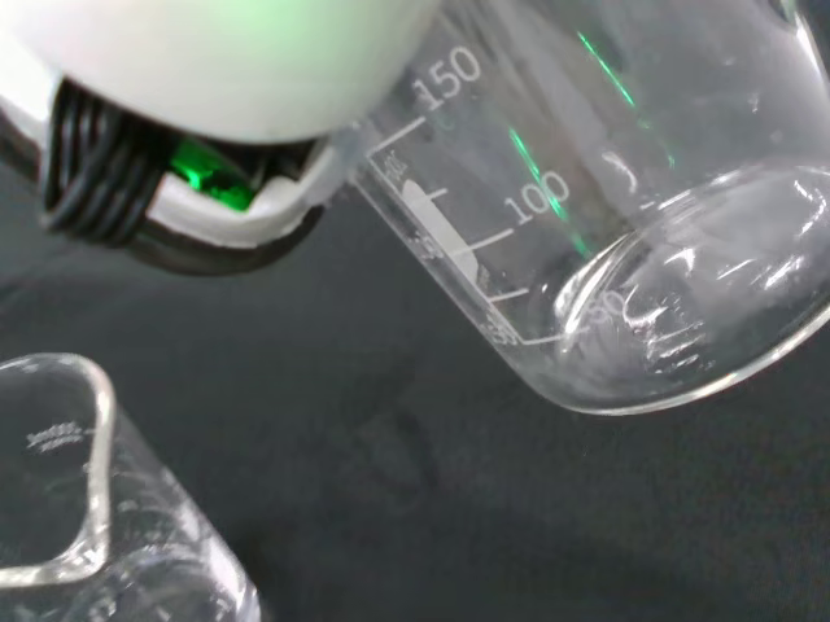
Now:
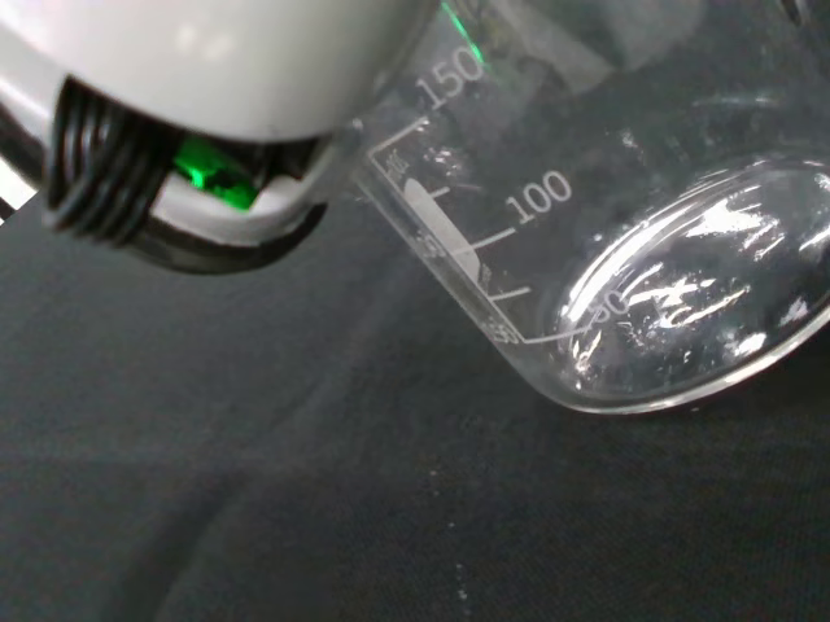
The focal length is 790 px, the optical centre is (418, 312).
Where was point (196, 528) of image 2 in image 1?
[404, 361]
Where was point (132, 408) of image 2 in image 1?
[321, 281]
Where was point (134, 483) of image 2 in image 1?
[344, 329]
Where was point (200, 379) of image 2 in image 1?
[373, 274]
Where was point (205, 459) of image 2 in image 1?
[397, 325]
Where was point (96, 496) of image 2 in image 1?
[316, 332]
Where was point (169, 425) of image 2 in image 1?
[359, 299]
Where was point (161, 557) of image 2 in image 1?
[385, 373]
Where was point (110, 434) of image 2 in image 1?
[308, 295]
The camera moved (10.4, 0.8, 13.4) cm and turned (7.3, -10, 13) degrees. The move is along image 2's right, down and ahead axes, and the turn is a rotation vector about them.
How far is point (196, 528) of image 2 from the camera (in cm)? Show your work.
Same point in image 1: (404, 361)
Lens distortion: small
Without the rotation = (404, 361) rotated by (-7.3, 10, -13) degrees = (566, 450)
Shift in x = 566 - 196 = 370 px
Pixels from centre = 566 - 418 = 148 px
Depth = (focal length · move right - pixels from centre · move ahead) / shift = (790 · 10.4 - 148 · 13.4) / 370 = (8216 - 1983.2) / 370 = 6232.8 / 370 = 16.8 cm
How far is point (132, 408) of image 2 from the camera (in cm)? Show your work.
Same point in image 1: (321, 281)
Lens distortion: small
Without the rotation = (321, 281) rotated by (-7.3, 10, -13) degrees = (465, 388)
Shift in x = 465 - 132 = 333 px
Pixels from centre = 465 - 418 = 47 px
Depth = (focal length · move right - pixels from centre · move ahead) / shift = (790 · 10.4 - 47 · 13.4) / 333 = (8216 - 629.8) / 333 = 7586.2 / 333 = 22.8 cm
